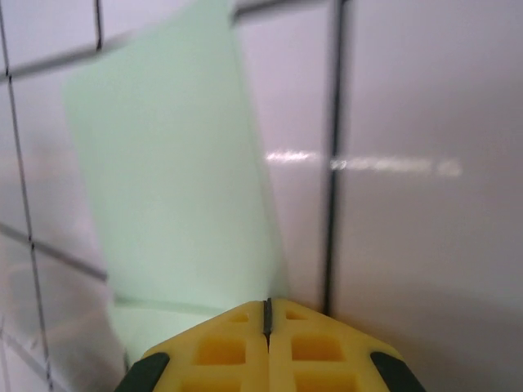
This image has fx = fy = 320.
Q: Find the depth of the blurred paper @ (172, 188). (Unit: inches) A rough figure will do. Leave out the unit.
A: 5
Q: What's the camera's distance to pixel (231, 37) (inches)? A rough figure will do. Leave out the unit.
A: 4
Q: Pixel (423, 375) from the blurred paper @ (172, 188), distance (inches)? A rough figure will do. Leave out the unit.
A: 4
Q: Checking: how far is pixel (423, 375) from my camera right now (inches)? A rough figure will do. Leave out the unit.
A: 3
